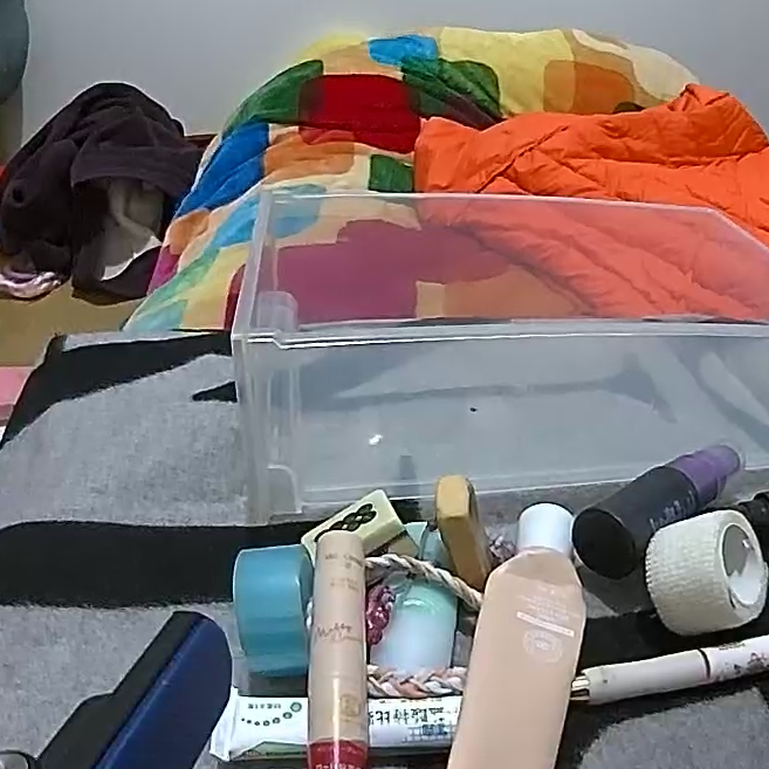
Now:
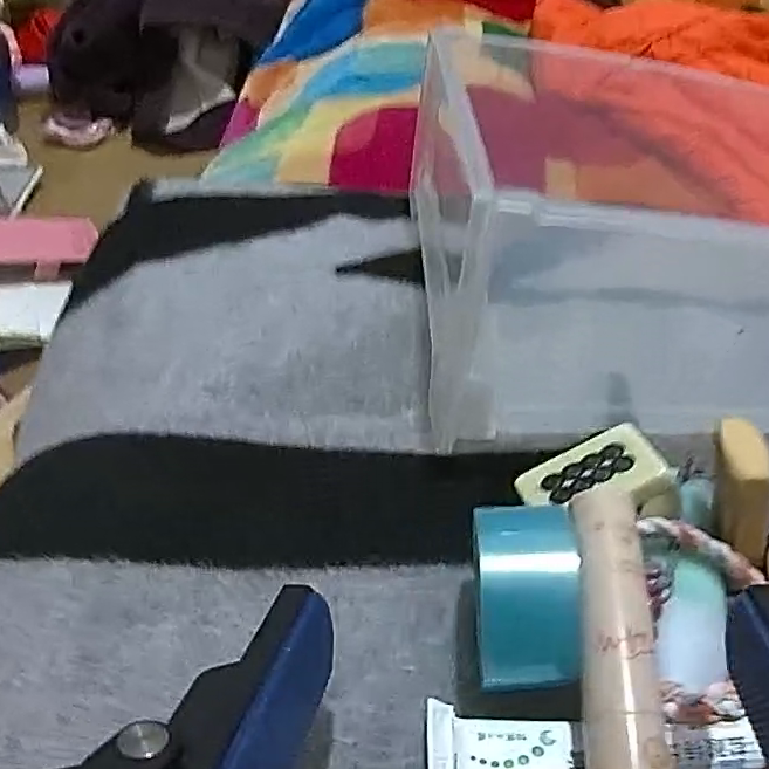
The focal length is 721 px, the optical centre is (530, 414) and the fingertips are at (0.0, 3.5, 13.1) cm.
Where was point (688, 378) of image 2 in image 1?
[476, 452]
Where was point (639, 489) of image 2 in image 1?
[375, 534]
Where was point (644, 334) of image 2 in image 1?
[433, 422]
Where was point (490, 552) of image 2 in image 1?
[245, 579]
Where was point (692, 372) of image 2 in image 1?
[480, 448]
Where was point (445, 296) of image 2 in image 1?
[252, 411]
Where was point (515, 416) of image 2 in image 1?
[317, 494]
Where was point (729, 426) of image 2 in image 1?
[445, 480]
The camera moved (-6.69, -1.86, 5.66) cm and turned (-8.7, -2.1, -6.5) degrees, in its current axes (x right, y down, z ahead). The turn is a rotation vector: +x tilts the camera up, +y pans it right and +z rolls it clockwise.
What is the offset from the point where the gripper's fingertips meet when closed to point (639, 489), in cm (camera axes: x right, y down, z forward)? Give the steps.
In image 1: (375, 534)
Lens distortion: small
Corrected for the turn = (375, 534) rotated by (8.7, 2.1, 6.5) degrees = (398, 407)
Parallax in x = 398 - 639 = -241 px
Pixels from centre = 398 - 530 = -132 px
Depth = (focal length * move right - pixels from centre * move ahead) / parallax = (721 * (-6.69) - (-132) * 5.66) / (-241) = (-4823.49 - (-747.12)) / (-241) = -4076.37 / (-241) = 16.9 cm
Right of the camera = (x - centre x) * depth / focal length = (639 - 530) * 16.9 / 721 = 2.6 cm
Down from the camera = (y - centre y) * depth / focal length = (489 - 414) * 16.9 / 721 = 1.8 cm
Offset = (right, down, depth) - fingertips = (2.6, 1.8, 16.9) - (0.0, 3.5, 13.1) = (2.6, -1.7, 3.8) cm
Would the fingertips close on that exact spot? no
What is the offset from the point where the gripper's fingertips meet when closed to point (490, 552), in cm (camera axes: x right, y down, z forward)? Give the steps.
In image 1: (245, 579)
Lens distortion: too large to triangulate
Estimated depth ~ 13.0 cm
Right of the camera = (x - centre x) * depth / focal length = (490 - 530) * 13.0 / 721 = -0.7 cm
Down from the camera = (y - centre y) * depth / focal length = (552 - 414) * 13.0 / 721 = 2.5 cm
Offset = (right, down, depth) - fingertips = (-0.7, 2.5, 13.0) - (0.0, 3.5, 13.1) = (-0.7, -1.0, -0.1) cm
Would the fingertips close on that exact spot? yes
